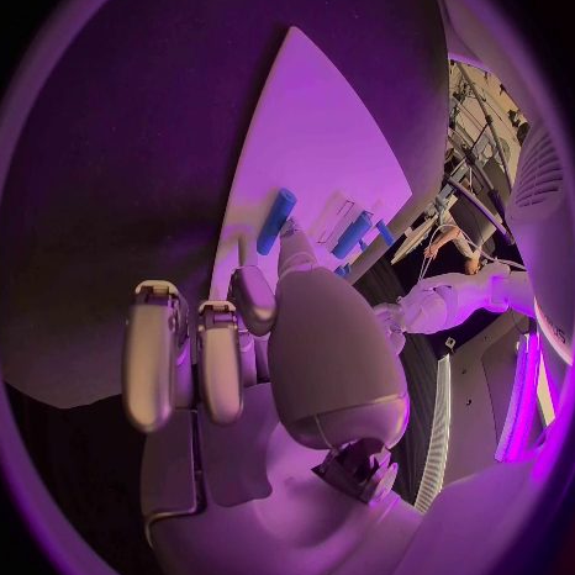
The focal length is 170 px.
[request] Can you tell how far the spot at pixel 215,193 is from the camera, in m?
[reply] The spot at pixel 215,193 has a depth from the camera of 0.094 m.
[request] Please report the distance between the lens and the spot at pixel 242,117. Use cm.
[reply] The camera sees the spot at pixel 242,117 at a depth of 6.8 cm.
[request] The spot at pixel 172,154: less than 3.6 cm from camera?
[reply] no
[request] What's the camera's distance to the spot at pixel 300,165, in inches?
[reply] Measured from the camera, the spot at pixel 300,165 is 4.4 in away.
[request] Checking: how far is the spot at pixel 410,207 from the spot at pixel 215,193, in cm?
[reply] Taking depth into account, the spot at pixel 410,207 and the spot at pixel 215,193 are 51.0 cm apart.
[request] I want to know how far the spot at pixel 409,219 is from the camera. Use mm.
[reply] The camera sees the spot at pixel 409,219 at a depth of 473 mm.
